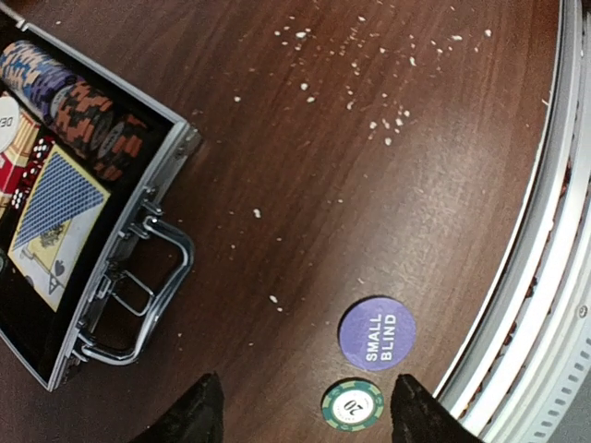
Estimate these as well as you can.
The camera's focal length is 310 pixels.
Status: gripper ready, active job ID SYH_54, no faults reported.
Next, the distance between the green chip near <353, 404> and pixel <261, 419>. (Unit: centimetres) I'd say 6.0 centimeters.
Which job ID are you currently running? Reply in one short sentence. The active job ID is SYH_54.
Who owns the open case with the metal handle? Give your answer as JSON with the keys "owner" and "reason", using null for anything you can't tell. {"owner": null, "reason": "The photo doesn't show who owns the case."}
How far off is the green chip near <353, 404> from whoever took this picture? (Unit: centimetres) Estimated at 17.4 centimeters.
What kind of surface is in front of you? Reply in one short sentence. It is a dark brown surface that looks like wood, with small pale crumbs or flakes scattered on it.
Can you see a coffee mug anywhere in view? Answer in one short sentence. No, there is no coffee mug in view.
